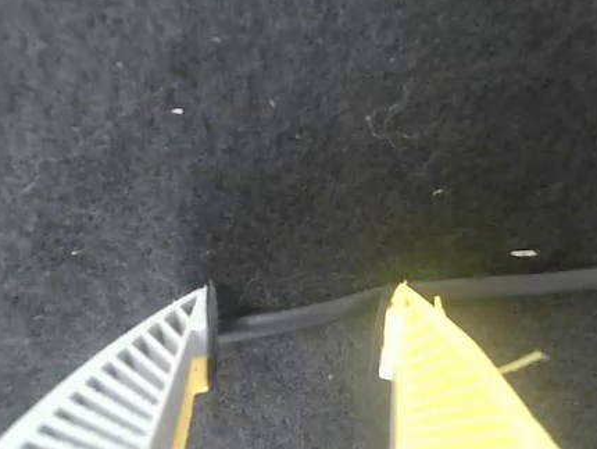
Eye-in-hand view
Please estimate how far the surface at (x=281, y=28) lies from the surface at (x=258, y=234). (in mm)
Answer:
Close to 37mm.
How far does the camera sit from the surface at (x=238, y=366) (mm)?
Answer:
That's 128mm.
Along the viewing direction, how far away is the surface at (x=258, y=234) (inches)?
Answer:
Depth: 4.6in.
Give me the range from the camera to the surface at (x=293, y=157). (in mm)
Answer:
It's 110mm away.
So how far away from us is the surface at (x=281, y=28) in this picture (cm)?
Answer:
The surface at (x=281, y=28) sits about 10.0cm away.
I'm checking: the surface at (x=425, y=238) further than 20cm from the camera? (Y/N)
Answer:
N
